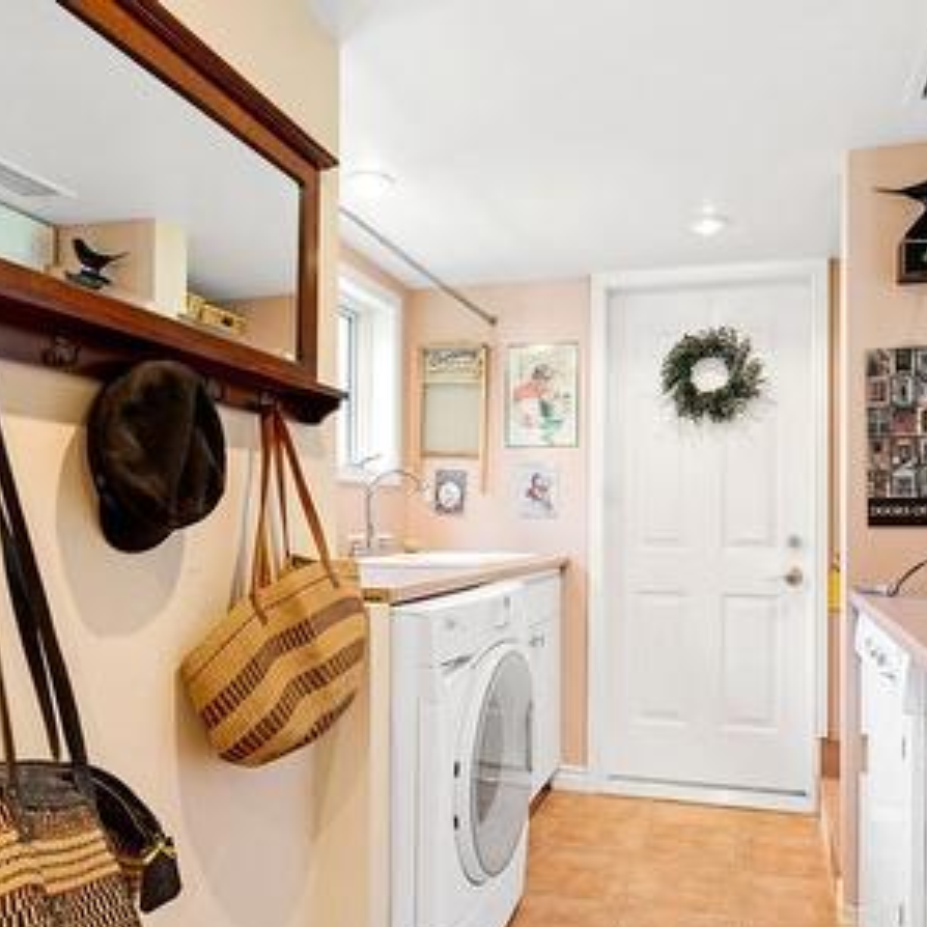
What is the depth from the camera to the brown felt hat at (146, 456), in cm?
109.3
